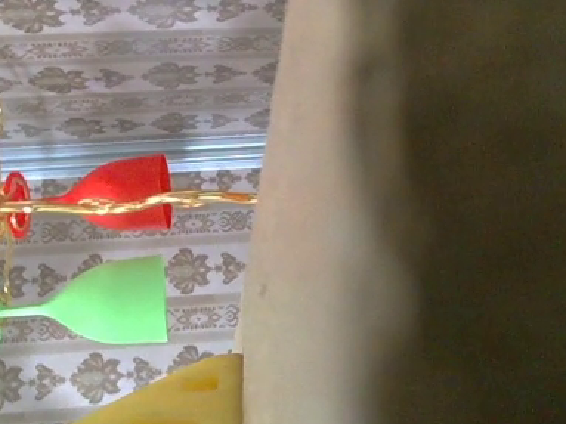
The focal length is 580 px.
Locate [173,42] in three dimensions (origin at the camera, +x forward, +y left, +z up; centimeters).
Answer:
(61.5, 12.0, 18.7)

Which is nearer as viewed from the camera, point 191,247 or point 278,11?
point 278,11

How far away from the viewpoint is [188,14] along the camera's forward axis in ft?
1.859

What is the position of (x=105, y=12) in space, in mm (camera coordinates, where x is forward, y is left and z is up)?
(548, 176, 198)

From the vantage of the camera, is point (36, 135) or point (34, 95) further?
point (36, 135)

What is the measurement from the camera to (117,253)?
86.0 cm

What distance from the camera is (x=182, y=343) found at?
0.842 m

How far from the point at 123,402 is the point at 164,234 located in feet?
2.681

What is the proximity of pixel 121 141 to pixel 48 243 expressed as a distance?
189 mm

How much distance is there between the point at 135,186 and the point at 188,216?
0.306m

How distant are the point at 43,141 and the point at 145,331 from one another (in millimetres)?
431

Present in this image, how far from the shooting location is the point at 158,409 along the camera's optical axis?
7.4 cm

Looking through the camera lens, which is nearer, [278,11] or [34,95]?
[278,11]

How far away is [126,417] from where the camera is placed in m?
0.072

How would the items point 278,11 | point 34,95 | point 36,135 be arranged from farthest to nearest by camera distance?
1. point 36,135
2. point 34,95
3. point 278,11

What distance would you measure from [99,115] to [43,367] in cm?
36.2

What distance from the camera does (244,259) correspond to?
88.5 cm

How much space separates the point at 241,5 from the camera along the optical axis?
562 millimetres

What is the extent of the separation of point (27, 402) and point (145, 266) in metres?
0.391

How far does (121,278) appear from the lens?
0.539 m

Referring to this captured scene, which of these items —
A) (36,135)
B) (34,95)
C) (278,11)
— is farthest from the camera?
(36,135)

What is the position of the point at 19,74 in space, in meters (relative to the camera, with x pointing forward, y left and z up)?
(0.645, 0.309, 0.161)

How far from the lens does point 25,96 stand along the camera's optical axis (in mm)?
699
